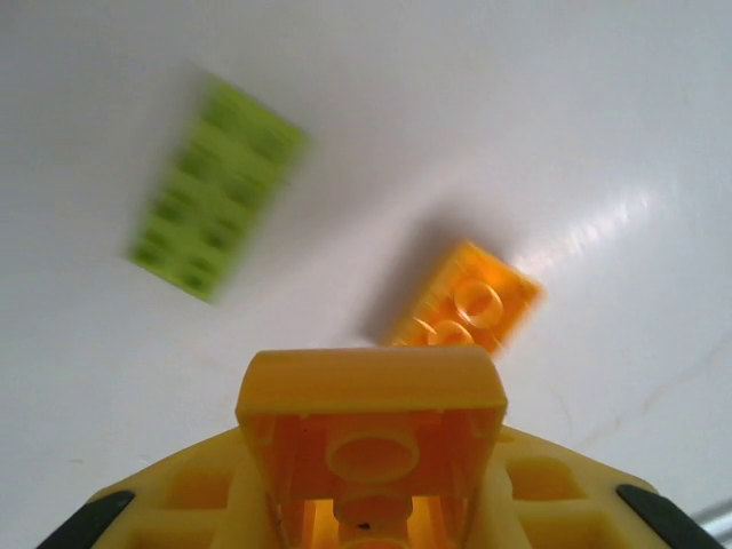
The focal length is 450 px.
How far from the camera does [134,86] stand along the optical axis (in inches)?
5.69

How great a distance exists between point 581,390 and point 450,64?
139mm

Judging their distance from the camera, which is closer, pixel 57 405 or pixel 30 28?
pixel 30 28

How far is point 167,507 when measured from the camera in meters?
0.061

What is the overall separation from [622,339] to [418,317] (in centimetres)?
9.1

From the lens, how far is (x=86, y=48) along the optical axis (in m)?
0.141

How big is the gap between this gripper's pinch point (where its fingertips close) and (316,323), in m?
0.084

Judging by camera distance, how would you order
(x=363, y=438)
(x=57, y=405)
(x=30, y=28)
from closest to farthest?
(x=363, y=438) → (x=30, y=28) → (x=57, y=405)

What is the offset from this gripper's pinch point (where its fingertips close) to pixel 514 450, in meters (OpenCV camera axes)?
(0.023, -0.006, -0.020)

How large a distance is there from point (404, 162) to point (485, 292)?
0.170ft

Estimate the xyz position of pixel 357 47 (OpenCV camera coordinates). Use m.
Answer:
(-0.003, -0.072, 0.143)

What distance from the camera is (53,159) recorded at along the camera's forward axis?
5.95 inches

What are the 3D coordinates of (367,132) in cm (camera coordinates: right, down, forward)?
(0.0, -4.8, 15.1)

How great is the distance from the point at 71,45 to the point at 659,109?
0.635 feet

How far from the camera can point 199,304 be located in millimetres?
169

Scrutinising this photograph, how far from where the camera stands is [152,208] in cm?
13.6

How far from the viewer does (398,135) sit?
0.498 ft

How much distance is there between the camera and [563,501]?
5.9cm

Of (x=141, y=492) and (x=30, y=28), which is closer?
(x=141, y=492)

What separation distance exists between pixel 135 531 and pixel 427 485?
0.130ft

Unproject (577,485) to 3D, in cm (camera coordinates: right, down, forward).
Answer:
(3.0, 3.0, 6.3)

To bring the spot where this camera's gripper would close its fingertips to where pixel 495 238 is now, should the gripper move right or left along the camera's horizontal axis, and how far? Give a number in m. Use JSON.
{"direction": "right", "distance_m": 0.046}

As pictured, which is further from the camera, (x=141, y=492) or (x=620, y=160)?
(x=620, y=160)

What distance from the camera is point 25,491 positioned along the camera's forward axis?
0.195 metres

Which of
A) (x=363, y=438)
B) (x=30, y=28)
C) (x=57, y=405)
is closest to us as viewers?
(x=363, y=438)

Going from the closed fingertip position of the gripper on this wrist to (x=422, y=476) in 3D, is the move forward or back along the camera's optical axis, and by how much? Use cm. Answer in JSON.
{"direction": "back", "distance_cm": 2.6}

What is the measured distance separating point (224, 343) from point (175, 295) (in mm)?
26
